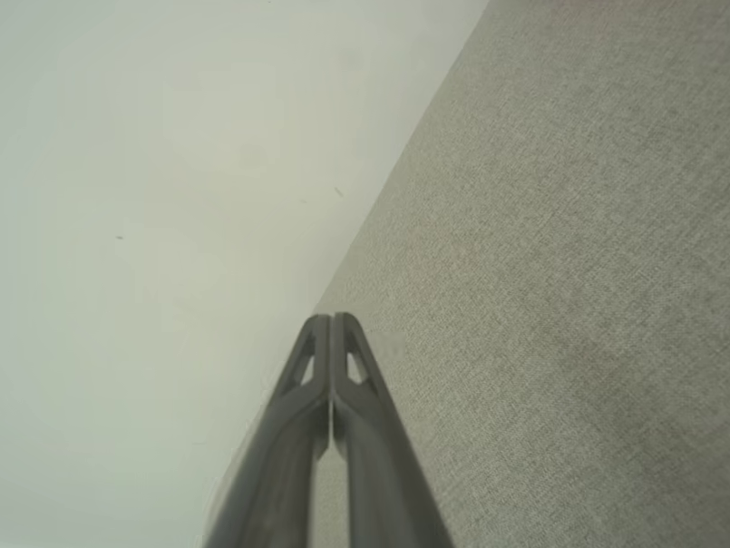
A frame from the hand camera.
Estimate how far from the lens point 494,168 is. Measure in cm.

29.0 centimetres or so.

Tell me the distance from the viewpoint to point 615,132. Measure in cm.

Around 21.3 centimetres.

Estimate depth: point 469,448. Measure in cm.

Roughly 21.0 centimetres from the viewpoint.

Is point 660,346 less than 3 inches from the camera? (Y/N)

N

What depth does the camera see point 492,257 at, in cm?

The depth is 25.7 centimetres.

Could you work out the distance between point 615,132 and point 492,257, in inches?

It's about 3.2 inches.

